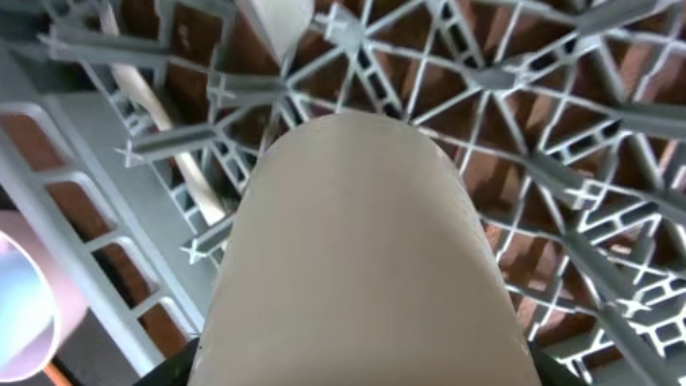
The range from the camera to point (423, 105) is 247 mm.
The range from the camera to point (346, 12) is 232 mm.
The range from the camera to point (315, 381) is 61 mm.
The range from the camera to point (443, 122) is 249 mm.
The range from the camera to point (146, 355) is 214 mm.
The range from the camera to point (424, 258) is 82 mm.
